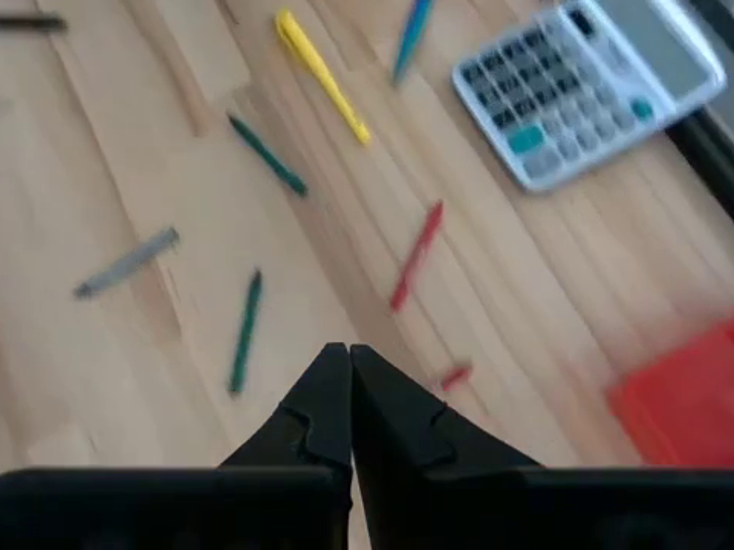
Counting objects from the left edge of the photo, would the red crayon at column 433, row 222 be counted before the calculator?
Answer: Yes
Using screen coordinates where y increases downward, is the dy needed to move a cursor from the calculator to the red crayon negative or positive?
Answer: Positive
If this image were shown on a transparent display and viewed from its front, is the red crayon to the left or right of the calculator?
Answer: Left
